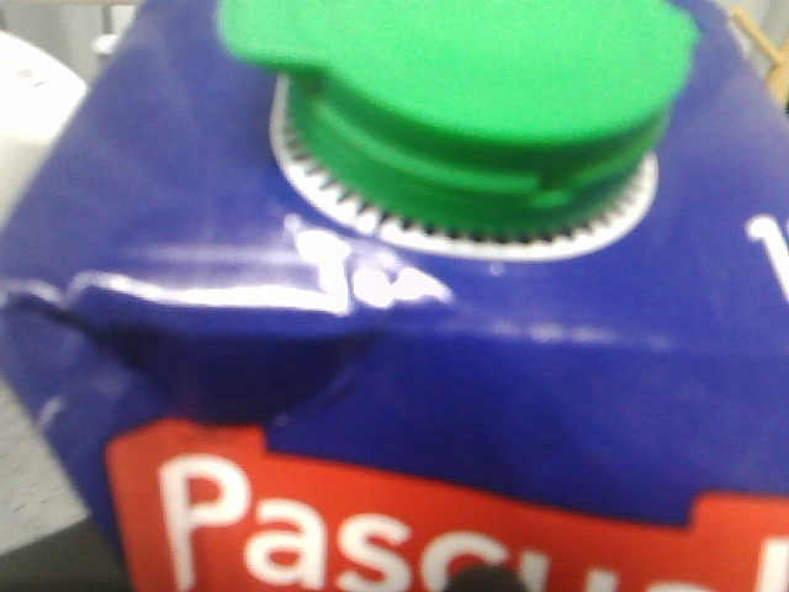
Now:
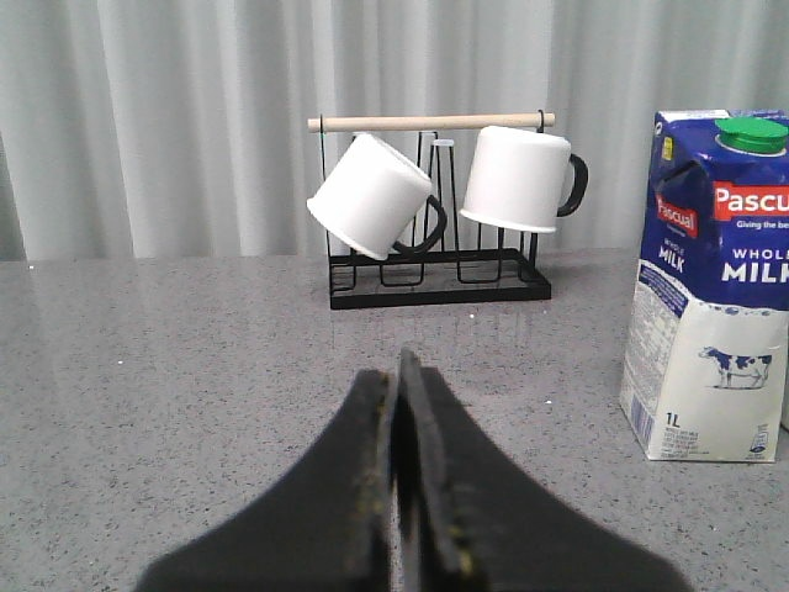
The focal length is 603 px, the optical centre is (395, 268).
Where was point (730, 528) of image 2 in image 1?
out of view
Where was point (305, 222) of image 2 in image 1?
out of view
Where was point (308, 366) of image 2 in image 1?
out of view
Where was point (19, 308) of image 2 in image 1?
out of view
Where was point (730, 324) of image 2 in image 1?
out of view
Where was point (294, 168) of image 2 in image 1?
out of view
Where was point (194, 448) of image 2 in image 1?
out of view
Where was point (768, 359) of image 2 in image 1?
out of view
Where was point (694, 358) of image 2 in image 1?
out of view
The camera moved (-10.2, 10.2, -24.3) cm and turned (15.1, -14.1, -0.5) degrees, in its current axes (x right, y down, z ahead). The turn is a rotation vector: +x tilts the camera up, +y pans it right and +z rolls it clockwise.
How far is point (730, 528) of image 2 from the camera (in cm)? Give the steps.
In image 1: out of view, so can't triangulate
Depth by eye ≈ 32.2 cm
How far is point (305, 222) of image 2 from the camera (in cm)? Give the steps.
In image 1: out of view, so can't triangulate
Depth by eye ≈ 78.0 cm
